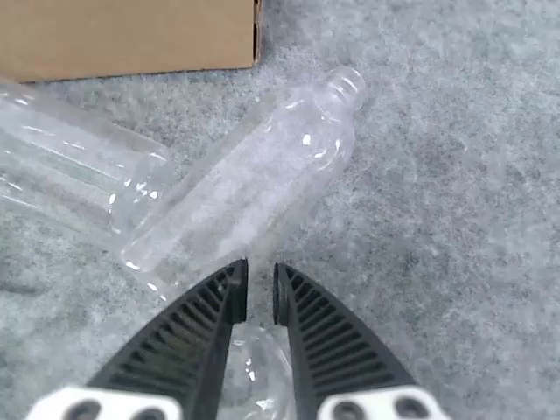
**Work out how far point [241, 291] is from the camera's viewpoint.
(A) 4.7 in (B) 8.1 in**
A

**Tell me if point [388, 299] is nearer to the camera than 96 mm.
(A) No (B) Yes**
A

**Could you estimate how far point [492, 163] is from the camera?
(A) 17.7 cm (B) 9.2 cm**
A

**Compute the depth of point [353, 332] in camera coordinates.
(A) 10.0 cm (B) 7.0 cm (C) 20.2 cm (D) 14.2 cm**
A

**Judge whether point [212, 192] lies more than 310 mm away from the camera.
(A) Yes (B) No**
B

